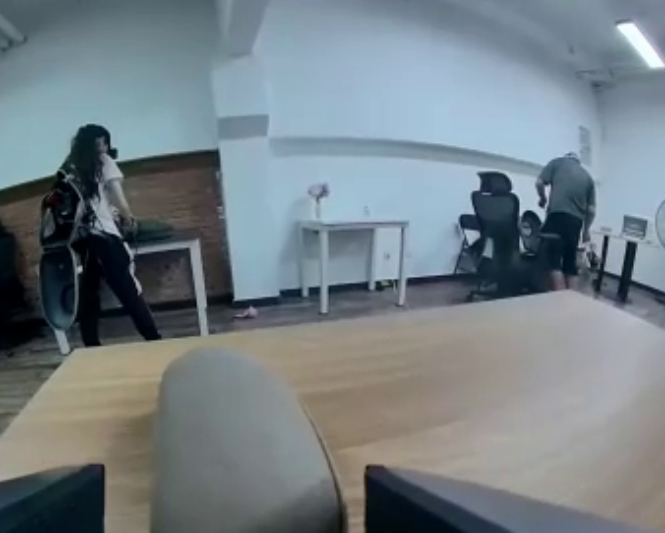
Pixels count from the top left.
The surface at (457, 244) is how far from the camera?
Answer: 354.7 centimetres, roughly.
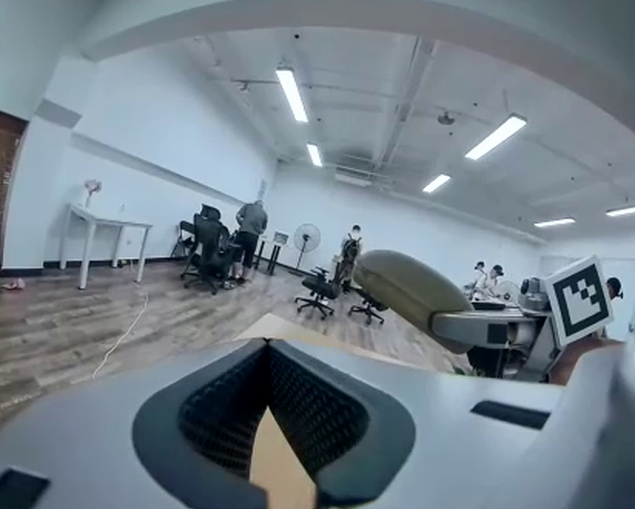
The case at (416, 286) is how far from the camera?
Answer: 25.2 centimetres, roughly.
